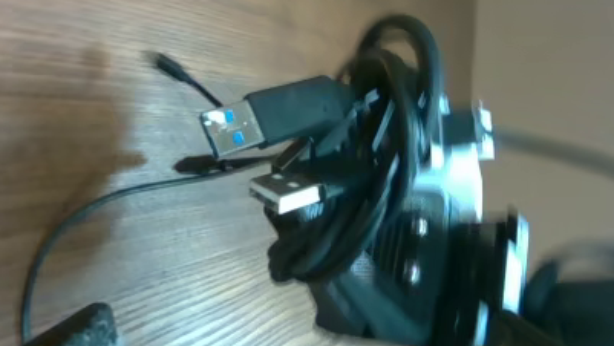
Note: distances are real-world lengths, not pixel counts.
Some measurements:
range the point at (216, 66) to the point at (202, 193): 8.5 cm.
the point at (173, 80) to the point at (311, 198) straight line: 15.7 cm.
Euclidean distance the point at (411, 106) to the point at (556, 45): 70.9 cm.
